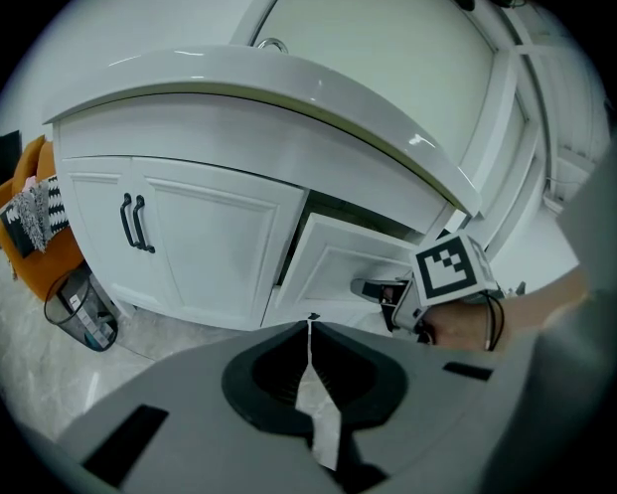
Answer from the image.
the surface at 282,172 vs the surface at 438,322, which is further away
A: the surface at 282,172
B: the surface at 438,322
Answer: A: the surface at 282,172
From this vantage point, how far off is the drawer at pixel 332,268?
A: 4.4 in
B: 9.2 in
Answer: B: 9.2 in
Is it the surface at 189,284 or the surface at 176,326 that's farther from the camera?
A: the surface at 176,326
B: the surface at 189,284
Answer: A: the surface at 176,326
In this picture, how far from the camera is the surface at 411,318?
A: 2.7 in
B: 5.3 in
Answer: B: 5.3 in
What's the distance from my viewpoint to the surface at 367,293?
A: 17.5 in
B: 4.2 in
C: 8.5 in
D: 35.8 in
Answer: C: 8.5 in
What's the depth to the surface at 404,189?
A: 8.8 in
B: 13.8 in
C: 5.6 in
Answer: A: 8.8 in
